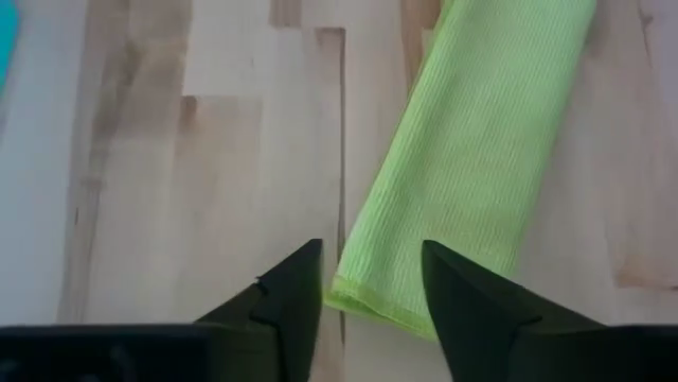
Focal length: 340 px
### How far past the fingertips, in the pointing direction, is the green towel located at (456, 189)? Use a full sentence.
The fingertips would draw level with the green towel located at (456, 189) after a forward move of 6 cm.

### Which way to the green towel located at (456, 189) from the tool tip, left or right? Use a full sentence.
The green towel located at (456, 189) is positioned to the gripper's right.

